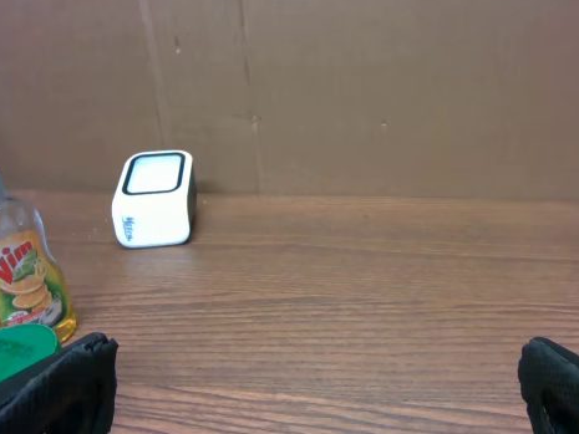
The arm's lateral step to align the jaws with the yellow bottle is 24.5 cm to the left.
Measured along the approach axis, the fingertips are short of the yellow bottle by 18.4 cm.
